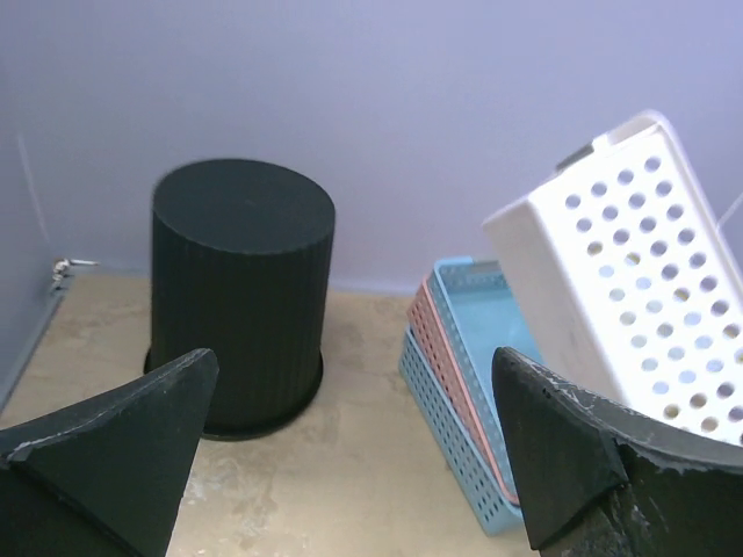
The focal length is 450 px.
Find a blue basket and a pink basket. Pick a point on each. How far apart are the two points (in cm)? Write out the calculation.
Blue basket: at (496, 515), depth ≈ 51.0 cm
Pink basket: at (424, 318), depth ≈ 61.2 cm
Gap across the image ≈ 22.9 cm
Depth gap = 61.2 - 51.0 = 10.2 cm
Total distance = √(gap across the image² + depth gap²) = √(22.9² + 10.2²) = 25.1 cm
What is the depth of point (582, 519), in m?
0.085
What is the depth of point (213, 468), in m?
0.519
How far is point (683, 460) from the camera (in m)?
0.059
